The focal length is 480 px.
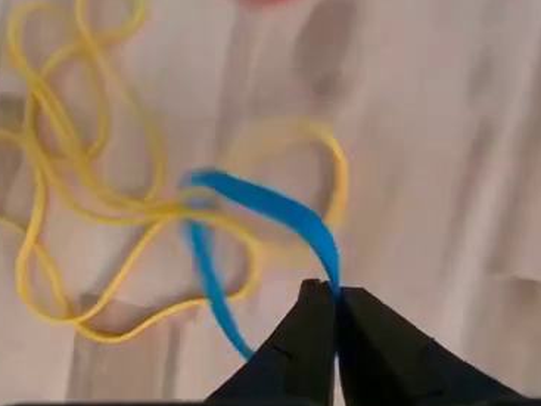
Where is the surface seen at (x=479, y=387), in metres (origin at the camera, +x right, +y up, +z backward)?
(0.027, -0.023, -0.059)

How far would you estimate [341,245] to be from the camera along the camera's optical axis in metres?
0.155

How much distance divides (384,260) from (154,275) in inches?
3.09

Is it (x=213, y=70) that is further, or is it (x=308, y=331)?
(x=213, y=70)

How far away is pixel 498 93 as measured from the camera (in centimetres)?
14.3

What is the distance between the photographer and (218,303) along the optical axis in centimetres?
16.4

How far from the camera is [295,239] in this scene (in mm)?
157

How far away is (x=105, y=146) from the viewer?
0.544 ft

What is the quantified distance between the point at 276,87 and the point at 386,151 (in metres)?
0.041

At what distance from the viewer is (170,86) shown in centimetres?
16.0

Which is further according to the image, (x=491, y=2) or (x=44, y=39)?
(x=44, y=39)

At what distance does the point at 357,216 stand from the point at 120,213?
0.265ft

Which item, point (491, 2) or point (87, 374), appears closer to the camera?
point (491, 2)

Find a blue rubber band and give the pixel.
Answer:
(257, 204)

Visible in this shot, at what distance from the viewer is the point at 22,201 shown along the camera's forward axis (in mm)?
173

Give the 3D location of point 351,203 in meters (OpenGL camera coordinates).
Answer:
(0.026, 0.000, -0.153)

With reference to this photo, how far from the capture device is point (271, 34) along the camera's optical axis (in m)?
0.154

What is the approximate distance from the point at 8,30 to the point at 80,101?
0.035 m
